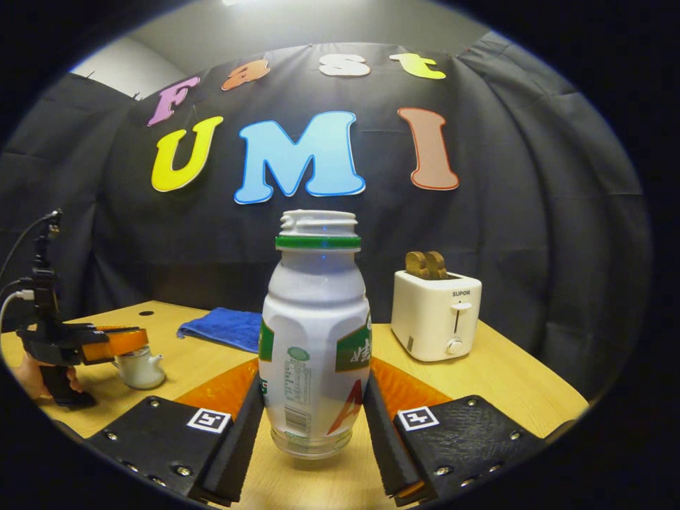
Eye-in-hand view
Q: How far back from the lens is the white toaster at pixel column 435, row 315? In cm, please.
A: 32.9cm, roughly.
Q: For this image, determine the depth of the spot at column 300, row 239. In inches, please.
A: Looks like 3.3in.
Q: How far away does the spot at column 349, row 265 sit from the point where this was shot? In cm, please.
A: The depth is 9.3cm.
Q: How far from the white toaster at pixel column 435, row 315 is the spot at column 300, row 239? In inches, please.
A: Looks like 12.6in.
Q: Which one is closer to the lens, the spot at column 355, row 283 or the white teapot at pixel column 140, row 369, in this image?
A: The spot at column 355, row 283 is in front.
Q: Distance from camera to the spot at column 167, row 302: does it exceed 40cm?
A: yes
